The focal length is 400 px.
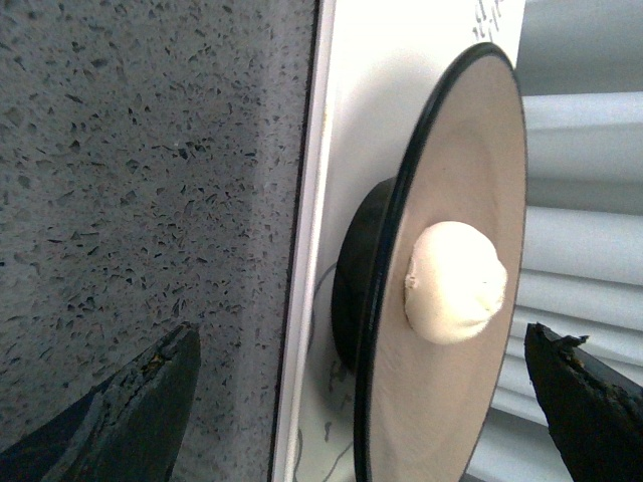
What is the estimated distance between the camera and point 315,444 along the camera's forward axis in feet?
0.60

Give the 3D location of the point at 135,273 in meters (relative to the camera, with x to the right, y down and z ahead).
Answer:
(-0.049, 0.007, 0.104)

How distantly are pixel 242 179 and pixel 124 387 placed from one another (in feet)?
0.24

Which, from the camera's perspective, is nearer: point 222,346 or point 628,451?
point 628,451

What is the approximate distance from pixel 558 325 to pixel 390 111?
286 mm

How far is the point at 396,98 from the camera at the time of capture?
204 millimetres

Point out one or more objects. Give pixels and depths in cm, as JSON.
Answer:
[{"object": "white bun", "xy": [454, 283], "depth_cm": 16.5}, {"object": "cream-white tray", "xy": [402, 59], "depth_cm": 20.4}]

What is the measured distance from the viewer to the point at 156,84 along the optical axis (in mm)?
101

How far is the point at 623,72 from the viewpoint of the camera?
14.03 inches

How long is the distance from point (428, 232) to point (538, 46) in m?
0.33

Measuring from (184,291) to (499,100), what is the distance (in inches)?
6.68

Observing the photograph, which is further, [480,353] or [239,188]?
[480,353]

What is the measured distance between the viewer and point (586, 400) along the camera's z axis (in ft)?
0.26

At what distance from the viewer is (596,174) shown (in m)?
0.36

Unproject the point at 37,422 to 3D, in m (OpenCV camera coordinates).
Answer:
(-0.064, 0.040, 0.090)

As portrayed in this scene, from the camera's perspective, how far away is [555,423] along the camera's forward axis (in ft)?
0.29

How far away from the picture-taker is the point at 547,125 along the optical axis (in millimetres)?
358
